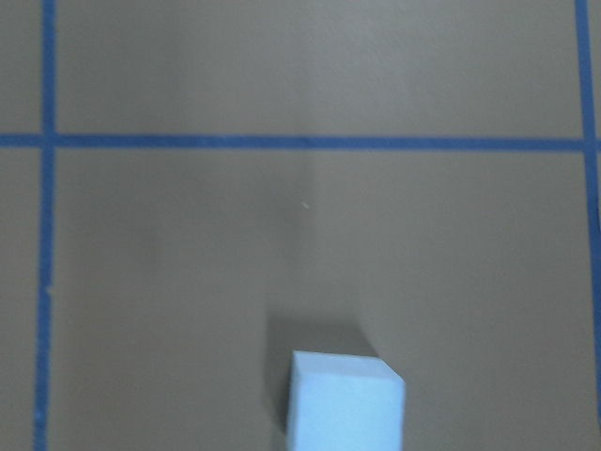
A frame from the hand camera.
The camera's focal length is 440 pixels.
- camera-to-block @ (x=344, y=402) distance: 249 mm
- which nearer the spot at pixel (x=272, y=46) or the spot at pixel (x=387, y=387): the spot at pixel (x=387, y=387)
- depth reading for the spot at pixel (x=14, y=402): 295 mm
